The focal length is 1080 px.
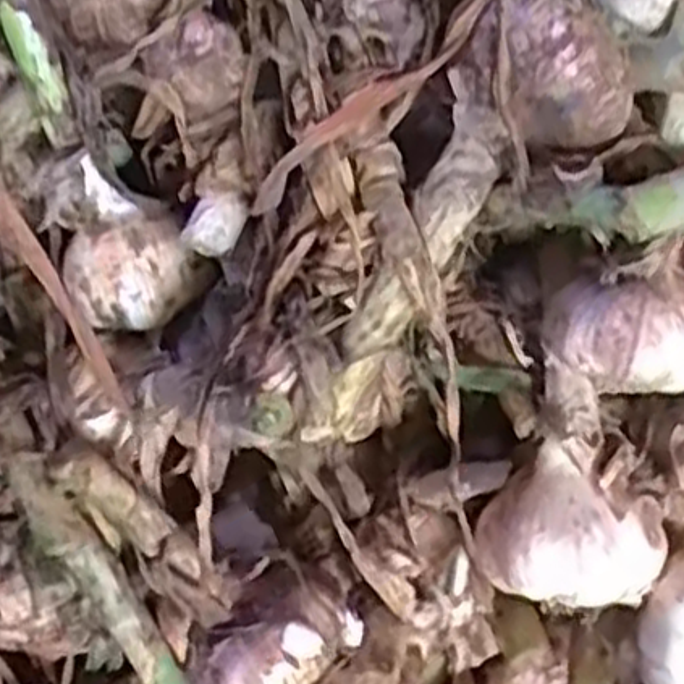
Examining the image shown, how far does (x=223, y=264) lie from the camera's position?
1.304 feet

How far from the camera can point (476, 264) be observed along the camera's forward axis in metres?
0.433

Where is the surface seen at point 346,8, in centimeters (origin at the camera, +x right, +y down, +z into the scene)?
(0.2, -11.3, 36.2)

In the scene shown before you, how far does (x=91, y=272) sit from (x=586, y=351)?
17.9cm

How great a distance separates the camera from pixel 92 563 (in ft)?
1.413

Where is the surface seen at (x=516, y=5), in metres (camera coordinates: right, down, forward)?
(0.054, -0.105, 0.332)

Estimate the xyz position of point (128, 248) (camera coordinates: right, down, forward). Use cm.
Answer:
(-7.9, -3.5, 40.3)

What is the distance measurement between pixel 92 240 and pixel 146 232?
0.019 m

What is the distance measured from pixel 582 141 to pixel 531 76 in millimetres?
28

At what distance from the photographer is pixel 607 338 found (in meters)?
0.358

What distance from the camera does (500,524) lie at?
1.324 ft

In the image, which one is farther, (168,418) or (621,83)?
(168,418)

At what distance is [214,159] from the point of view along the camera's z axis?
1.284ft

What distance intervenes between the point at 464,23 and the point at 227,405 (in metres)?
0.142

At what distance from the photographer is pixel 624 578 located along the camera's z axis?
1.267 ft

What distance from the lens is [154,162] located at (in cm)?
41.8

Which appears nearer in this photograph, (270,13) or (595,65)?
(595,65)

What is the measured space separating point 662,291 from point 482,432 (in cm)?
13.4

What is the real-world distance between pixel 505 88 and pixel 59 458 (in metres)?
0.198

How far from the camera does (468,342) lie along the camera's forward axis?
1.412ft

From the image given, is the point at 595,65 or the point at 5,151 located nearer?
the point at 595,65
